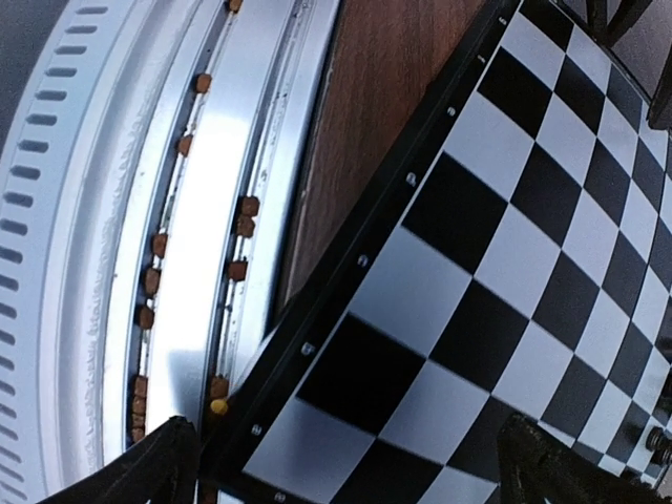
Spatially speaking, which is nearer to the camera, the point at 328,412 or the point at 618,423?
the point at 328,412

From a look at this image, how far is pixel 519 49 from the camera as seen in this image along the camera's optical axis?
14.3 centimetres

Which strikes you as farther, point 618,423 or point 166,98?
point 618,423

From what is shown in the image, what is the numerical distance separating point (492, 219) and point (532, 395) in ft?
0.259

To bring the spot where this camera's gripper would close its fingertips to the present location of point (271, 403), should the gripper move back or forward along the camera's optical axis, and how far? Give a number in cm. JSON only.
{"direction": "forward", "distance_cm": 2.2}

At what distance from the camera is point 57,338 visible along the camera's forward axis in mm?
100

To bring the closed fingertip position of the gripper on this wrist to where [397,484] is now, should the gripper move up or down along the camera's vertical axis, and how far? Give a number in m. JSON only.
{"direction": "down", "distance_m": 0.039}

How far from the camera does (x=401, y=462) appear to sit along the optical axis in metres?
0.120

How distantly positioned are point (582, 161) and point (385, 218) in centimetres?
11.0

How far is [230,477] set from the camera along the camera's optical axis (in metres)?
0.109

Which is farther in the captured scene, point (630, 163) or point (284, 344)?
point (630, 163)

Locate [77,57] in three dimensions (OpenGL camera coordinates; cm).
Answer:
(-11.1, 8.0, -10.5)

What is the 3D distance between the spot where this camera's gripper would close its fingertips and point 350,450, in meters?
0.032

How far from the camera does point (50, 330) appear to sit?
0.100m

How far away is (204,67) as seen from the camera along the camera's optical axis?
0.119m

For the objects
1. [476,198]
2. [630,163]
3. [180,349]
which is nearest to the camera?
[180,349]

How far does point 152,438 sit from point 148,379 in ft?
0.130

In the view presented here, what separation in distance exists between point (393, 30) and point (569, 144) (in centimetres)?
9.9

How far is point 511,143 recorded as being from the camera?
138mm

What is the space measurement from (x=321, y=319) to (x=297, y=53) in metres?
0.102

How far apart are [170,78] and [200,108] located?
0.018 m

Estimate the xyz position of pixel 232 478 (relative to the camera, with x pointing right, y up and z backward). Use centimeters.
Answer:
(-4.0, -8.5, -10.9)

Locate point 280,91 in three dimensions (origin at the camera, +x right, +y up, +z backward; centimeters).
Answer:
(-2.3, 5.9, -12.3)

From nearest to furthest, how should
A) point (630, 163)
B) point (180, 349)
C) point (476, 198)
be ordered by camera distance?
point (180, 349) < point (476, 198) < point (630, 163)

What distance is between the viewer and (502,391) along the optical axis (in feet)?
0.424

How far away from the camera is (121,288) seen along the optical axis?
0.353 feet

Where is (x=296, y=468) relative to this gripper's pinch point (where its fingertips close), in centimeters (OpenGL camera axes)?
(-1.8, -2.6, -2.2)
